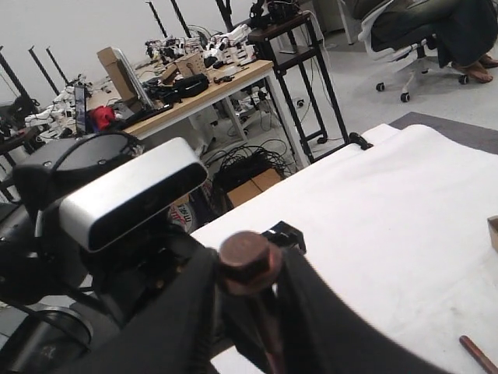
Tell me the width of the rusty bolt at (250, 259) in the real world. (Unit: inches)
=> 0.7 inches
How far does the rusty bolt at (250, 259) sit from the box at (267, 179)?
A. 143.1 inches
B. 265.7 inches
C. 77.1 inches
=> C.
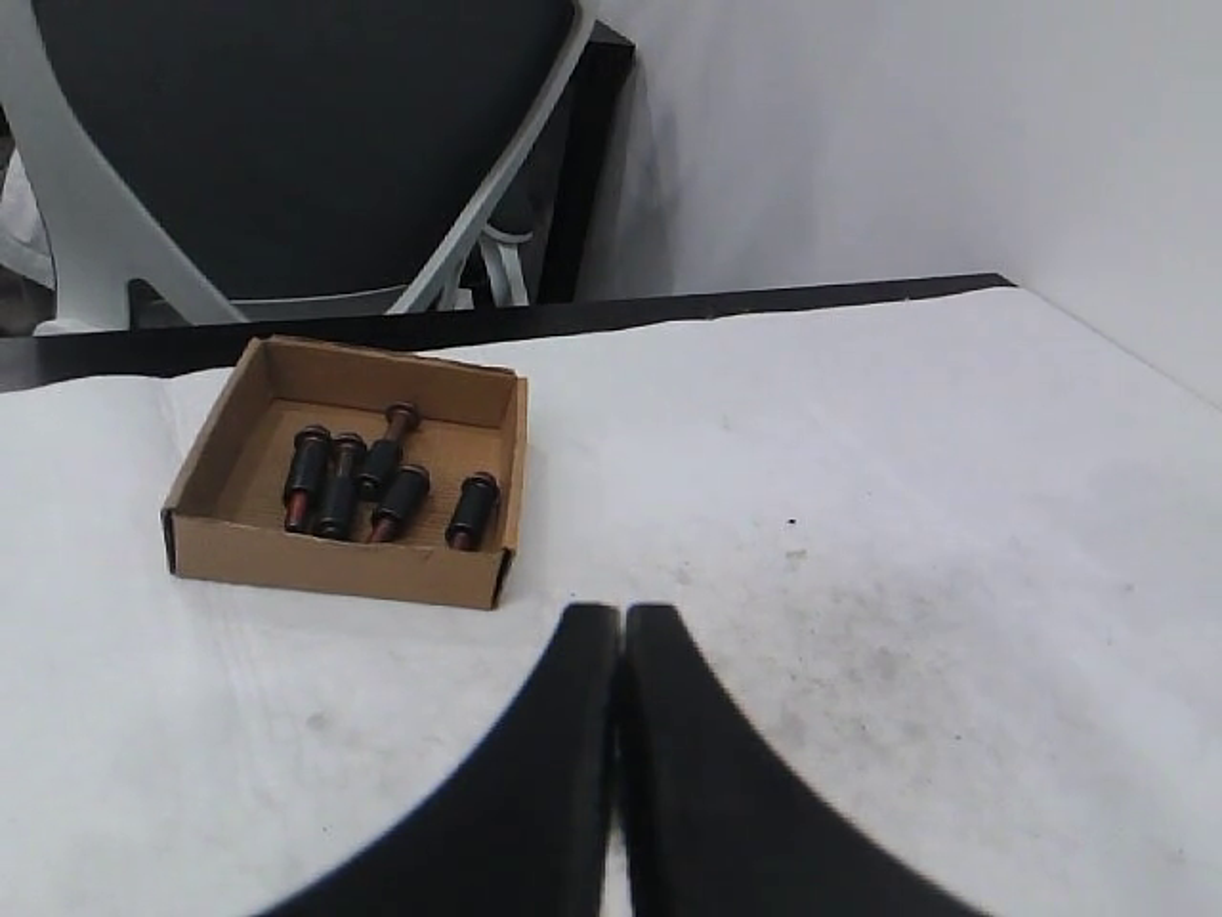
Tell me the width of the box in the real world.
A. 6.0 inches
B. 1.3 inches
C. 2.8 inches
=> A.
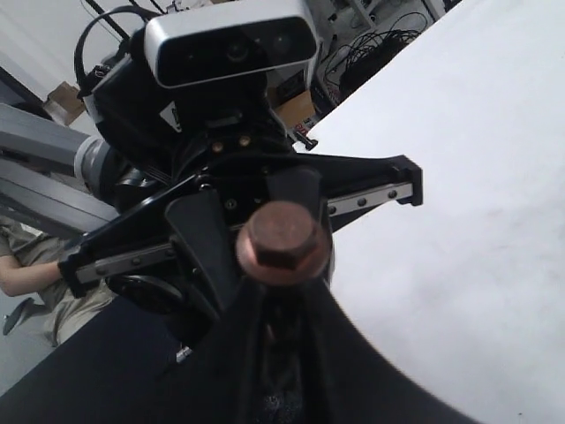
Tell me the width of the copper bolt at (283, 249) in the real world. (Unit: inches)
=> 0.8 inches
